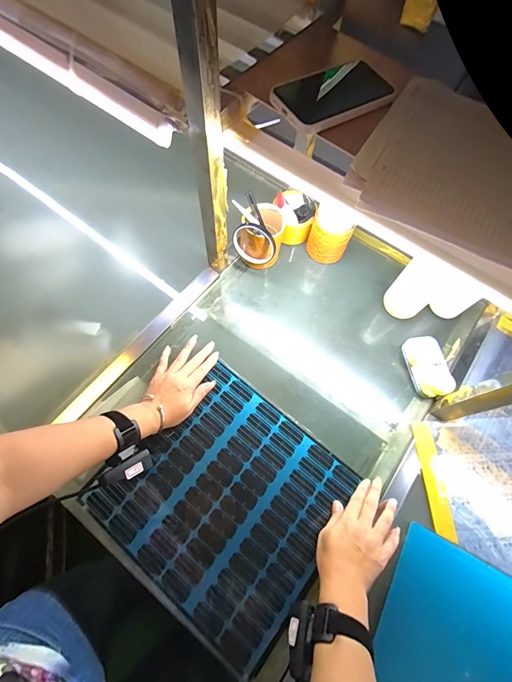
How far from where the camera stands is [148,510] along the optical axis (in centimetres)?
49.4

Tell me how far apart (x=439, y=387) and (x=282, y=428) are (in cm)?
29.0

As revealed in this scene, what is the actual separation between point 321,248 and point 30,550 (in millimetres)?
1104

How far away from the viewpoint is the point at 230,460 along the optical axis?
20.79 inches

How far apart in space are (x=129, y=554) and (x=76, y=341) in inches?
14.68

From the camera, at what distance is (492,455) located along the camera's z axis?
547 mm

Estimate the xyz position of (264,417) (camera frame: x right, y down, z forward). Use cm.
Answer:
(1.4, 13.4, 55.8)

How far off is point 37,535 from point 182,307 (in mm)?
835

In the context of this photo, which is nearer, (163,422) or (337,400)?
(163,422)

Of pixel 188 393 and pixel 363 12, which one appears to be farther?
pixel 363 12

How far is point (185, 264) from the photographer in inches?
35.88

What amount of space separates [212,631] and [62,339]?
536 mm

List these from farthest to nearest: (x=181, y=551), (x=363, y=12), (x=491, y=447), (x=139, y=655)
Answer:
(x=363, y=12), (x=139, y=655), (x=491, y=447), (x=181, y=551)

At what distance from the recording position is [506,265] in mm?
335

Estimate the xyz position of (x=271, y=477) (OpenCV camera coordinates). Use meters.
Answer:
(0.026, 0.224, 0.521)

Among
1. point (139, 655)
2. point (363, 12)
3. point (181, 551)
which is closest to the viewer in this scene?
point (181, 551)

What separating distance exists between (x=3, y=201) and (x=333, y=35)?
2.408 ft

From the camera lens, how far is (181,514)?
49.5 cm

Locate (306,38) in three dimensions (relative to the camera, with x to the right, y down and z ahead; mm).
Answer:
(72, -434, 456)

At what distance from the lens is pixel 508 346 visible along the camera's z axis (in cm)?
62.7

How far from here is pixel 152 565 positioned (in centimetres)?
46.8

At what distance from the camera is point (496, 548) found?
0.50 meters

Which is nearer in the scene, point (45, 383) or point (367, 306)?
point (45, 383)
